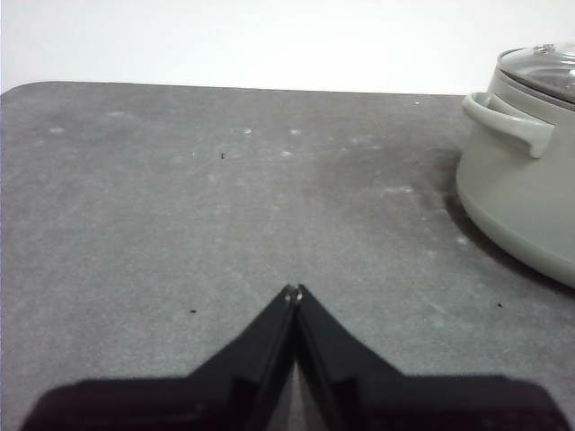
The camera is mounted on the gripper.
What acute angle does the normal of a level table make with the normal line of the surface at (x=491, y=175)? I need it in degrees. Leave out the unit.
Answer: 88
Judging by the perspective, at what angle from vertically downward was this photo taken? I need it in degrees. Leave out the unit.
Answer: 57
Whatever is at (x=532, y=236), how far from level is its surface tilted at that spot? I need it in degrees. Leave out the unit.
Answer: 90
